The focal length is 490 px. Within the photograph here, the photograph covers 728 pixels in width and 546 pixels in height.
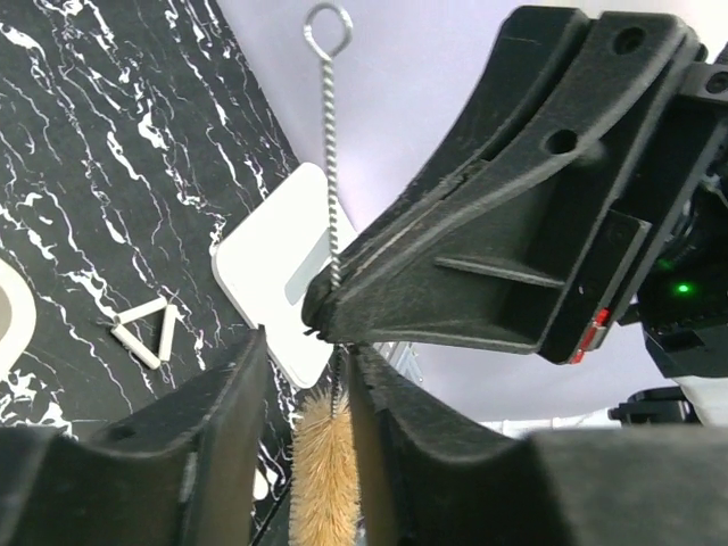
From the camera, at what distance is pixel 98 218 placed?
1.420ft

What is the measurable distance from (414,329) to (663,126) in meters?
0.099

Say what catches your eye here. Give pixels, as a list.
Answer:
- wire-handled brush (327, 490)

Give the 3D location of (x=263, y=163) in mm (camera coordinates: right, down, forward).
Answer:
(-139, -151, 665)

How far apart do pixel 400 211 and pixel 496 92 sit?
0.172 feet

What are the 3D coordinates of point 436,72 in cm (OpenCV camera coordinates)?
(9.1, -26.0, 65.0)

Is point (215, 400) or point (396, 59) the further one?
point (396, 59)

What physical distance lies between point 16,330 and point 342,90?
0.574 m

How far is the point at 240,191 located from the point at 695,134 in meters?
0.527

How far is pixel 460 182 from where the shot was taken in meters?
0.140

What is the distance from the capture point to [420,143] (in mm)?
704

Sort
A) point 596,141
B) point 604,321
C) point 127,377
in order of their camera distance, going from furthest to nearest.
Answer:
point 127,377 → point 604,321 → point 596,141

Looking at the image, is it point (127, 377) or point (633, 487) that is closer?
point (633, 487)

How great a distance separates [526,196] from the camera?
0.149 metres

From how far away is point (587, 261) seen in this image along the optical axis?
6.28 inches

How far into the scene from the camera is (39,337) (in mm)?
364

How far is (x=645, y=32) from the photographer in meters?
0.138

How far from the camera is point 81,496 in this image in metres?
0.034
